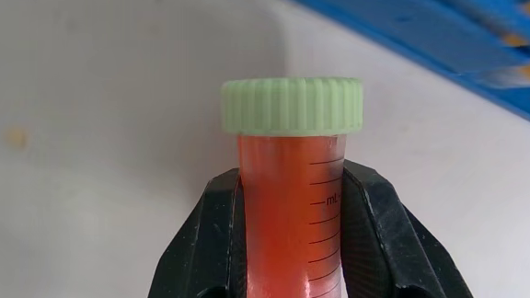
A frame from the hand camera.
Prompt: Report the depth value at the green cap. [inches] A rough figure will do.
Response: The green cap sits about 3 in away.

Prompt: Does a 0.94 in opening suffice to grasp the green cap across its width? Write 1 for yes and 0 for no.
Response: 1

